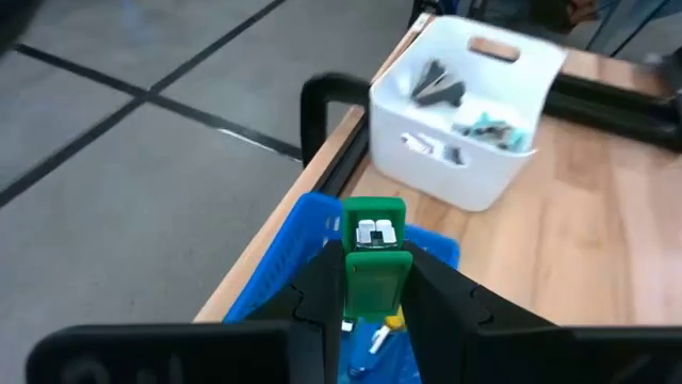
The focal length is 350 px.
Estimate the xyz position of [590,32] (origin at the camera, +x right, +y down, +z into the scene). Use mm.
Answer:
(1288, -846, 1775)

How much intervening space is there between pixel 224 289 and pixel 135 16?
2.652 metres

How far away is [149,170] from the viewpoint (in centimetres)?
141.9

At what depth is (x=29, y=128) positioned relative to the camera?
1538 millimetres

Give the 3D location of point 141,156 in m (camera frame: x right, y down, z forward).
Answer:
(-0.862, -0.167, 1.463)

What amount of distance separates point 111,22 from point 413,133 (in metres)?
2.637

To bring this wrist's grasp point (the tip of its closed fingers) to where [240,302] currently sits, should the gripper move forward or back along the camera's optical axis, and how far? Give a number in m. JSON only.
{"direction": "forward", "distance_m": 0.083}

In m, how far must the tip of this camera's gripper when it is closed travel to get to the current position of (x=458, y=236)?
0.206

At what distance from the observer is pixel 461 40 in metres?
0.386

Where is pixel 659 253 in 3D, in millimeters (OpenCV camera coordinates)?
(271, 50, 293)

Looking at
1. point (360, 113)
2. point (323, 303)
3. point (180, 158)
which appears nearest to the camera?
point (323, 303)

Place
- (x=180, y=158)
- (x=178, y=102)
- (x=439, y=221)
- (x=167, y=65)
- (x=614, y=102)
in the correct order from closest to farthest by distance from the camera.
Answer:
(x=439, y=221)
(x=614, y=102)
(x=180, y=158)
(x=178, y=102)
(x=167, y=65)

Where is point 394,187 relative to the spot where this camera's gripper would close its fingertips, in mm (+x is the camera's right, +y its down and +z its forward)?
(38, -27, 217)

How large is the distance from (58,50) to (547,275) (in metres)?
2.587

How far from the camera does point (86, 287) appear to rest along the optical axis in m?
1.105

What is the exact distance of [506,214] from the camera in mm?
313

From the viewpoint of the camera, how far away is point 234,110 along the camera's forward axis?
167.8 centimetres

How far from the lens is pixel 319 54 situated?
2033 millimetres

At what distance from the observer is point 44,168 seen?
1.402 metres

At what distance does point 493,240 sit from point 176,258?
1147mm

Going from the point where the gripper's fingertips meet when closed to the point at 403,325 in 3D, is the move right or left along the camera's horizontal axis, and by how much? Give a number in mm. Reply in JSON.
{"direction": "right", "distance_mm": 29}

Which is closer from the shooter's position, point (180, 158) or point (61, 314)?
point (61, 314)

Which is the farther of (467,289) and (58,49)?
(58,49)

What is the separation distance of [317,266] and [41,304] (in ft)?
4.569

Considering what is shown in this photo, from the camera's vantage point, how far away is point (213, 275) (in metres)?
1.151

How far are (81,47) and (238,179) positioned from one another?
4.755 ft

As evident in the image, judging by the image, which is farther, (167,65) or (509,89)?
(167,65)
